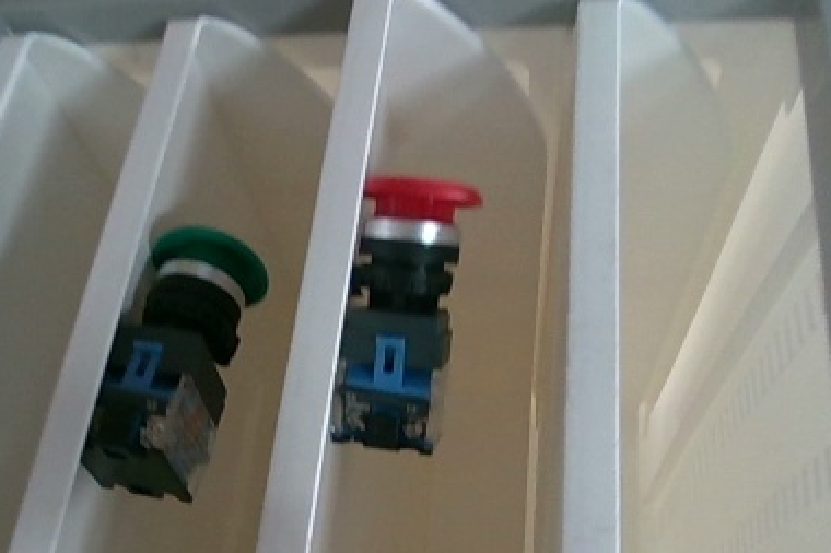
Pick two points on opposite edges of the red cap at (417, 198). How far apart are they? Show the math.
Real size ≈ 3.2 cm
Opposite edges: (366, 194), (479, 203)
Size in the image = √((479 − 366)² + (203 − 194)²) = 113 px
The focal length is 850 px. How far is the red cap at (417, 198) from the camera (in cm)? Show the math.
Distance = focal length × real size / size in the image = 850 × 3.2 / 113 = 24.1 cm
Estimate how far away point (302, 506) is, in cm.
19.9
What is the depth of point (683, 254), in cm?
33.5
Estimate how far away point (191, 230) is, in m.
0.26
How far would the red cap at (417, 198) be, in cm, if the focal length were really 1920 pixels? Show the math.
Distance = focal length × real size / size in the image = 1920 × 3.2 / 113 = 54.4 cm
